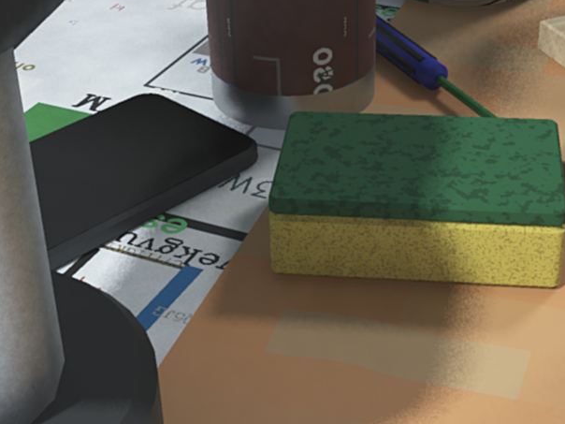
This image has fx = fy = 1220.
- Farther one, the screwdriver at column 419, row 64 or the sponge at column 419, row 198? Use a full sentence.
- Ranking the screwdriver at column 419, row 64 and the sponge at column 419, row 198 by depth, the farther comes out as the screwdriver.
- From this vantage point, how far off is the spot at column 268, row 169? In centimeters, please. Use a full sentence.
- The z-distance from the camera to the spot at column 268, row 169 is 45.7 cm.
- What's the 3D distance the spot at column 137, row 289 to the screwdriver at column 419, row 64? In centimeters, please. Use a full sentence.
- Measured in 3D, the distance from the spot at column 137, row 289 to the screwdriver at column 419, row 64 is 17.3 cm.
